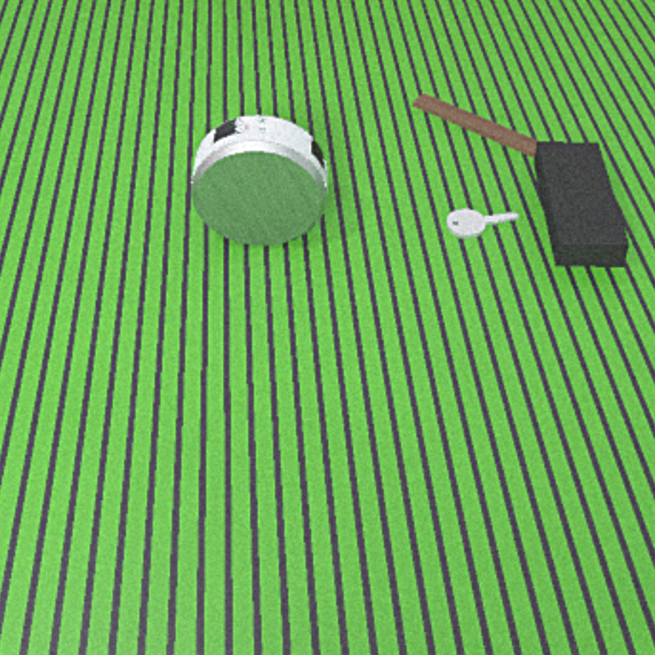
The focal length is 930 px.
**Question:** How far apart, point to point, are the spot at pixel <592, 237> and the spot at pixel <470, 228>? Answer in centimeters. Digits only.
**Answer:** 8.2

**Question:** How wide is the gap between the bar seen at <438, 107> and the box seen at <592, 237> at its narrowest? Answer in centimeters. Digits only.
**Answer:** 0.5

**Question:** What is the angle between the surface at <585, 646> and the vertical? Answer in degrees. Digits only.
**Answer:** 90

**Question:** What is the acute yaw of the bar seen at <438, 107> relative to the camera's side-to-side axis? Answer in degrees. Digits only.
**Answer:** 38

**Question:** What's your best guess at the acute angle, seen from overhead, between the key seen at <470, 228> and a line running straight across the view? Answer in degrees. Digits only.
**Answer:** 29

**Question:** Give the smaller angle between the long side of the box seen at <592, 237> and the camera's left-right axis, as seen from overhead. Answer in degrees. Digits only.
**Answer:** 88

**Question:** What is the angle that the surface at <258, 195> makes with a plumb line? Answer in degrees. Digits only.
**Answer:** 0

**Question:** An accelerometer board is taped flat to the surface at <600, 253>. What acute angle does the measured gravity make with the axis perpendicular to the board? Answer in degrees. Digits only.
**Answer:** 87

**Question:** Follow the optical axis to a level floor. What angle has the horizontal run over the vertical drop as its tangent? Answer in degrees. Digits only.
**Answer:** 42

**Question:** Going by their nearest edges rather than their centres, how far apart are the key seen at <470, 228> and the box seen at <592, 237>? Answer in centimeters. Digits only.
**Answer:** 1.8

